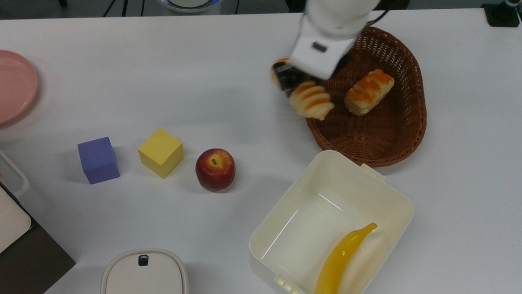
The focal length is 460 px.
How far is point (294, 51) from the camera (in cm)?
64.5
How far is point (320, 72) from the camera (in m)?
0.647
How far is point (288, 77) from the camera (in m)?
0.808
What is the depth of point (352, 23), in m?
0.616
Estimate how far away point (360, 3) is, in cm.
57.3
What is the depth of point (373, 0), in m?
0.572
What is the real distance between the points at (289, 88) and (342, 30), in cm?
20.7
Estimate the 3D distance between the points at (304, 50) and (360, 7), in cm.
9.4
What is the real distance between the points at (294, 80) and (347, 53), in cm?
10.0
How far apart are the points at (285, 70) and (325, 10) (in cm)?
16.0
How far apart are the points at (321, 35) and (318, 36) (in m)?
0.004
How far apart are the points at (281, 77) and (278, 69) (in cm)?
1.4
